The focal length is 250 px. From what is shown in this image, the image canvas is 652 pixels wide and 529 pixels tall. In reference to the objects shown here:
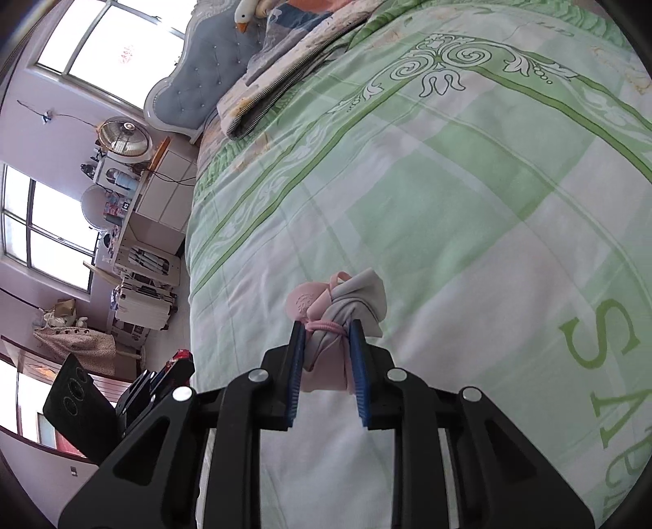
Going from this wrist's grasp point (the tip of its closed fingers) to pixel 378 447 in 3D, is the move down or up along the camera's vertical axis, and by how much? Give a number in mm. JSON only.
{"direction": "down", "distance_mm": 92}

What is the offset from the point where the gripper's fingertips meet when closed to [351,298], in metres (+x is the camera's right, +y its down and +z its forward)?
(0.011, -0.019, 0.001)

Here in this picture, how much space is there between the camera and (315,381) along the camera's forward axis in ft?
0.377

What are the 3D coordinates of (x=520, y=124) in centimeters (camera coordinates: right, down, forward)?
(16.8, -12.2, 14.3)

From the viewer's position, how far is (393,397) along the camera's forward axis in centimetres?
7.1

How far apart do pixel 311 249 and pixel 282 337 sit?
3.67 inches

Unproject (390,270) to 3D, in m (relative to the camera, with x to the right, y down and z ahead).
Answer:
(0.048, 0.005, 0.188)

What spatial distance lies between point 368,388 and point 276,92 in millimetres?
649

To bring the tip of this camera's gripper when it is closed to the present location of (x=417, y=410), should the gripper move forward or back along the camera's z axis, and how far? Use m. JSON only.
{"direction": "back", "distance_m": 0.069}

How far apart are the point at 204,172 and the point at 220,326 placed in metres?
0.581

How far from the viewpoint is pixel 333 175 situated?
27.4 centimetres

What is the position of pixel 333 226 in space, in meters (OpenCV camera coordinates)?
(0.005, -0.037, 0.245)

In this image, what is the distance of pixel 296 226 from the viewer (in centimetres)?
28.4

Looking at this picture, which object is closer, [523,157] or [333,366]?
[333,366]

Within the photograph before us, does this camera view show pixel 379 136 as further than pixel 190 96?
No

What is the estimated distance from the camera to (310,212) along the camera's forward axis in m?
0.276

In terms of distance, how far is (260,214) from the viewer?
0.347 meters

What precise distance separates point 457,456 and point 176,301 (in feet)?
8.367

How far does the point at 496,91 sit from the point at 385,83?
16.4 cm

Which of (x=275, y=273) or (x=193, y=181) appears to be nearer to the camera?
(x=275, y=273)

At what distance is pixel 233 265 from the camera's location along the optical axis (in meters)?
0.341

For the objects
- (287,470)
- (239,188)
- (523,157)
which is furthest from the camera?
(239,188)

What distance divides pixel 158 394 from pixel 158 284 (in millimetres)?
2411

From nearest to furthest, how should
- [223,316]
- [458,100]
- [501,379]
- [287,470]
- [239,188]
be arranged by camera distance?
1. [501,379]
2. [287,470]
3. [458,100]
4. [223,316]
5. [239,188]

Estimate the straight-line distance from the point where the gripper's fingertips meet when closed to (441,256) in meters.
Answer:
0.096

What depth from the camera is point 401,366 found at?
0.155 metres

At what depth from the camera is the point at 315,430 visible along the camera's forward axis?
174 millimetres
